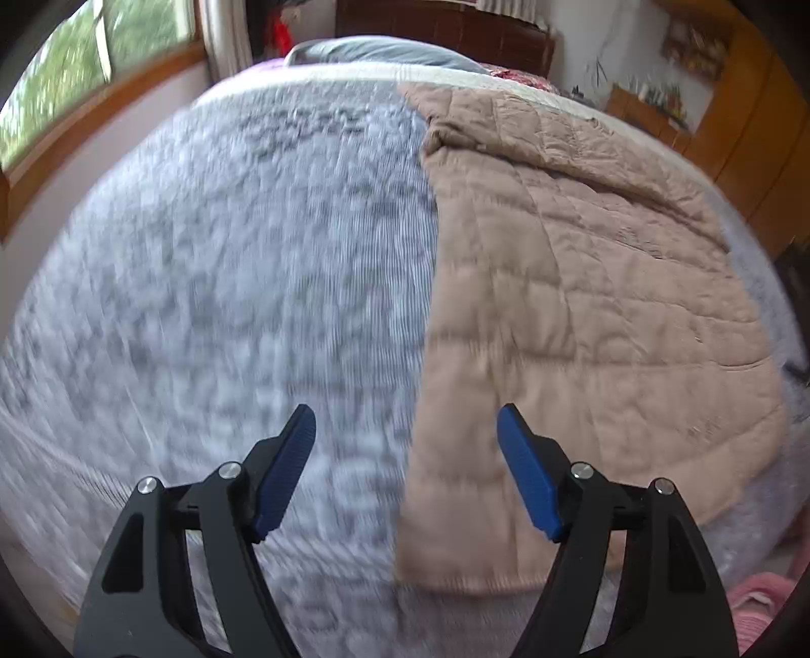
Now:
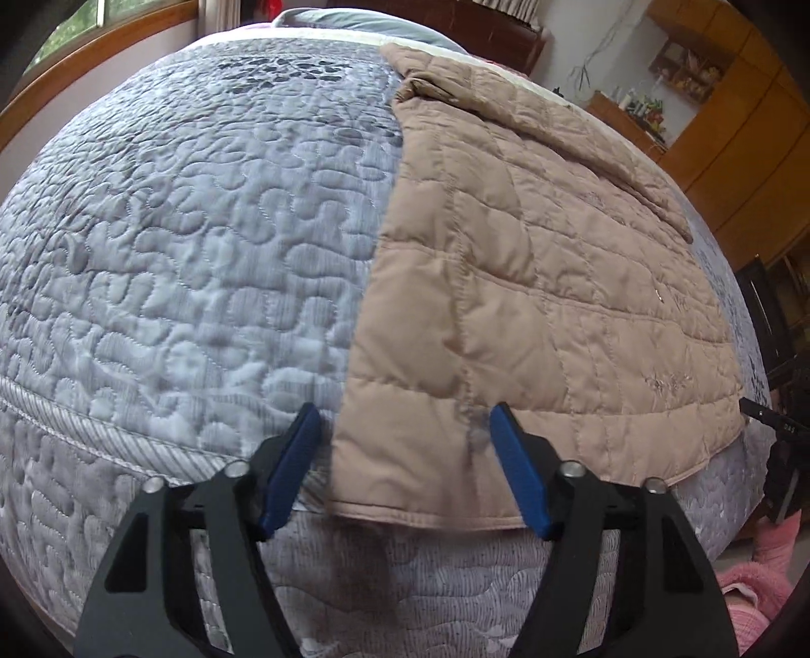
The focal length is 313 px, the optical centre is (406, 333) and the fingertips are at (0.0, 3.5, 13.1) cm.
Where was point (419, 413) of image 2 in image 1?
[469, 502]
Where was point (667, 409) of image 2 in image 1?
[700, 454]
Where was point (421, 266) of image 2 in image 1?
[468, 366]
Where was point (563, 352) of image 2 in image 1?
[599, 425]
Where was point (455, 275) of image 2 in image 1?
[499, 369]
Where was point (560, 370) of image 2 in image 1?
[595, 444]
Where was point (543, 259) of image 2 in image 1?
[582, 329]
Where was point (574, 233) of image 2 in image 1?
[612, 289]
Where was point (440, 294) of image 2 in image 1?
[485, 394]
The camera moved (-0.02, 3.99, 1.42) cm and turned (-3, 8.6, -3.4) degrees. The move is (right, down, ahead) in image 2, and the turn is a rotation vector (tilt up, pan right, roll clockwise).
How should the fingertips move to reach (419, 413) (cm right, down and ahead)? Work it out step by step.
In image 1: (469, 502)
Lens distortion: too large to triangulate
Depth by eye ~ 11.7 cm
Right of the camera = (x - centre x) * depth / focal length = (419 - 406) * 11.7 / 313 = 0.5 cm
Down from the camera = (y - centre y) * depth / focal length = (413 - 333) * 11.7 / 313 = 3.0 cm
From the fingertips = (right, down, depth) - fingertips = (0.5, 3.0, 11.7) - (0.0, 3.5, 13.1) = (0.5, -0.5, -1.4) cm
Between the fingers? yes
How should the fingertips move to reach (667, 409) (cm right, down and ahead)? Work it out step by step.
In image 1: (700, 454)
Lens distortion: too large to triangulate
Depth by eye ~ 16.0 cm
Right of the camera ~ 18.8 cm
Down from the camera ~ 5.5 cm
From the fingertips = (right, down, depth) - fingertips = (18.8, 5.5, 16.0) - (0.0, 3.5, 13.1) = (18.8, 2.0, 2.9) cm
Between the fingers? no
